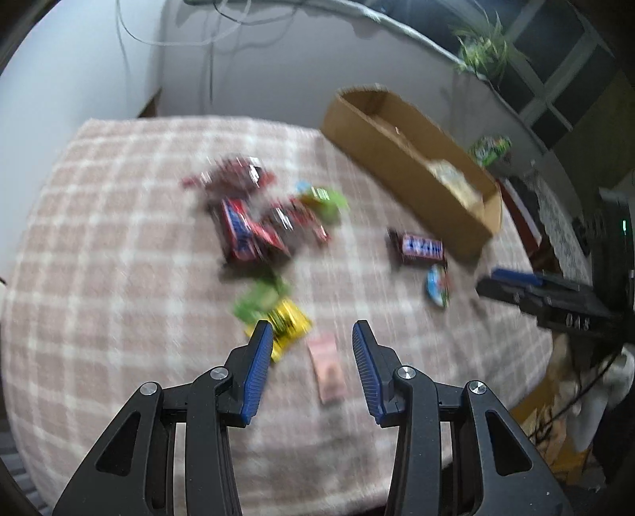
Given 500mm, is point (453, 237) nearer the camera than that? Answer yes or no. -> Yes
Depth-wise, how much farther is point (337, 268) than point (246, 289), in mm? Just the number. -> 34
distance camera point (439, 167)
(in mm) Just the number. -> 290
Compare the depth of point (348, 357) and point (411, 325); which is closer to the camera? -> point (348, 357)
